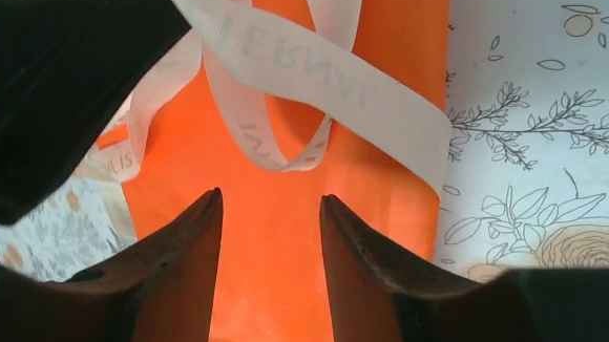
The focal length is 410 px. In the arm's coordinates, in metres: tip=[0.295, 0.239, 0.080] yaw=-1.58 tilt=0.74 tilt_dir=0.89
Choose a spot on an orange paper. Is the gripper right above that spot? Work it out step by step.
Orange paper: pixel (273, 310)
Spot straight below the gripper: (315, 170)
Error right in the image ≈ -0.024 m
Error up in the image ≈ -0.097 m
Image right, in the arm's axes = (cos(yaw), sin(yaw)) = (cos(-1.58), sin(-1.58)) = (-0.009, -1.000)
Image up, in the arm's axes = (-sin(yaw), cos(yaw)) = (1.000, -0.009)
Move = error right * image right + error up * image up = -0.024 * (-0.009, -1.000) + (-0.097) * (1.000, -0.009) = (-0.097, 0.025) m
Target = tip + move = (0.295, 0.239) + (-0.097, 0.025) = (0.198, 0.264) m
Length of the move = sqrt((-0.097)^2 + 0.025^2) = 0.100 m
Lined up (within 0.02 m)? 0.100 >= 0.02, so no
